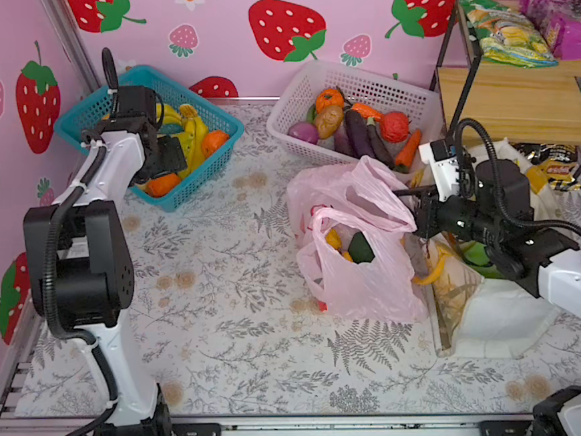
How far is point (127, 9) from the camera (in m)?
1.077
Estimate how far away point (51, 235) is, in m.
0.518
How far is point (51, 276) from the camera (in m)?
0.521
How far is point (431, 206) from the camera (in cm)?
71.6
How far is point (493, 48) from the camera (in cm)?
77.6
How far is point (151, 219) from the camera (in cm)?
102.8
